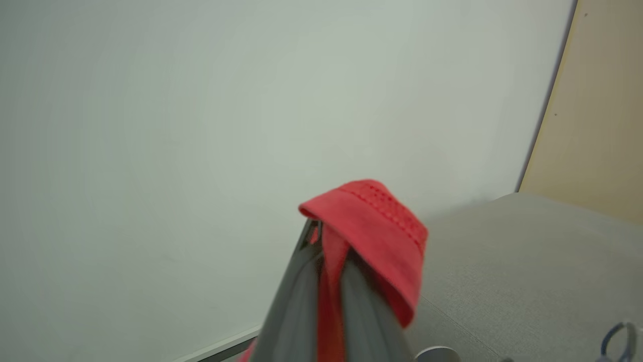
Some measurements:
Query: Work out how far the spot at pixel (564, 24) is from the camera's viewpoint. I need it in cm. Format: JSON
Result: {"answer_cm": 106.9}
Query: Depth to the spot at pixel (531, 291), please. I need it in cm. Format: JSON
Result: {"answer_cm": 48.5}
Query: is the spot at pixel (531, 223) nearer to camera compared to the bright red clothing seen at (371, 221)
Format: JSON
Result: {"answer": false}
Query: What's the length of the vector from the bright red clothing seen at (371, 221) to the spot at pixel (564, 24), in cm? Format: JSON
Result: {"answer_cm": 171.2}
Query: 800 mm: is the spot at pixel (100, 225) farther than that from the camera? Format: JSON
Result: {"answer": false}
